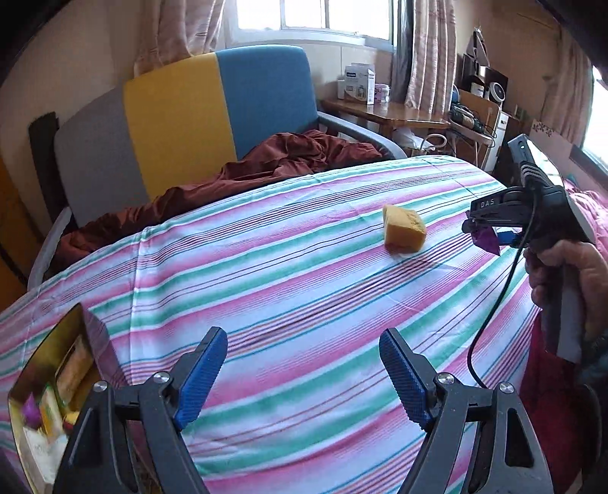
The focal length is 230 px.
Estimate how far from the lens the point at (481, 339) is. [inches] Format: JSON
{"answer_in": 7.9}
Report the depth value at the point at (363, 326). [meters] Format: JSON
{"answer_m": 0.230}
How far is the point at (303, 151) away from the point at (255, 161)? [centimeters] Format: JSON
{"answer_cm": 14.3}
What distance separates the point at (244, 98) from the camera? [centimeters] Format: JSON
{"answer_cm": 68.9}
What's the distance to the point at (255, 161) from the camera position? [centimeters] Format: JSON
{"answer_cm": 52.0}
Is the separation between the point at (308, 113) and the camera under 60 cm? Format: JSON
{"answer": false}
